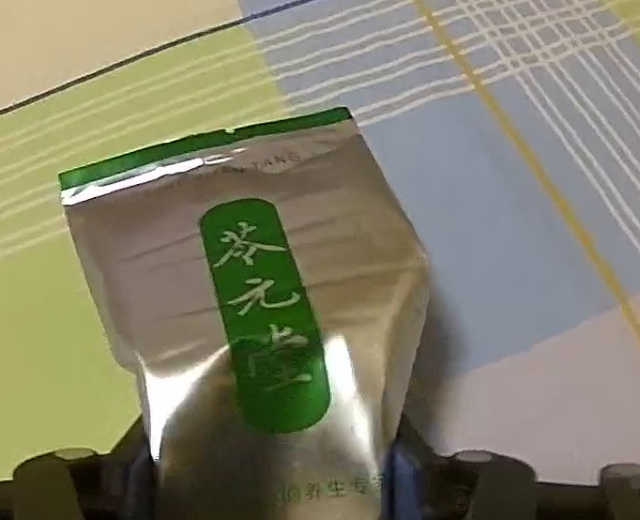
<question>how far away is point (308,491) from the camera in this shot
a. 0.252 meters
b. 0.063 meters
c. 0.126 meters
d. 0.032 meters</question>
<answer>c.</answer>
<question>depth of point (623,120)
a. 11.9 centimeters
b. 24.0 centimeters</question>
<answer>b.</answer>
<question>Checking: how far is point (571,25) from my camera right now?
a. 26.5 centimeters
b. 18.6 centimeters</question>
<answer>a.</answer>
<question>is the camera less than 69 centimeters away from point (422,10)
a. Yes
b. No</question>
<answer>a.</answer>
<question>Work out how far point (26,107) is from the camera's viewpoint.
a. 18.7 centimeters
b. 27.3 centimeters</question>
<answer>b.</answer>
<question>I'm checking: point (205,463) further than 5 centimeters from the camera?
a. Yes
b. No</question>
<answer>a.</answer>
